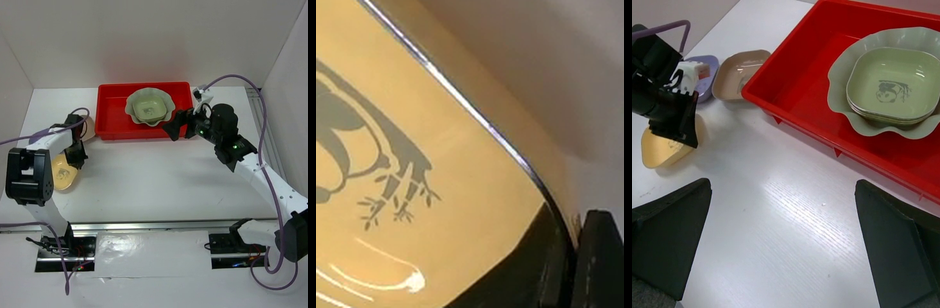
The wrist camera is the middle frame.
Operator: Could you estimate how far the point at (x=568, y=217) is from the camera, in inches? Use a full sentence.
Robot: The estimated depth of the point at (x=568, y=217) from the camera is 5.3 inches.
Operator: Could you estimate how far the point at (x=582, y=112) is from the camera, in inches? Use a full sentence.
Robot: The estimated depth of the point at (x=582, y=112) from the camera is 5.8 inches.
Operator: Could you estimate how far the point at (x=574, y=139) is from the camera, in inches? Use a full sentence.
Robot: The estimated depth of the point at (x=574, y=139) from the camera is 6.0 inches.
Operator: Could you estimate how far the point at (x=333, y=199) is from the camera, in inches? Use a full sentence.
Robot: The estimated depth of the point at (x=333, y=199) from the camera is 7.0 inches.
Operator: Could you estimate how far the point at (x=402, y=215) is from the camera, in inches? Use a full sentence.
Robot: The estimated depth of the point at (x=402, y=215) from the camera is 6.8 inches.
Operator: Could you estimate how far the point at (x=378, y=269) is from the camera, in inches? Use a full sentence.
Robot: The estimated depth of the point at (x=378, y=269) from the camera is 7.3 inches.
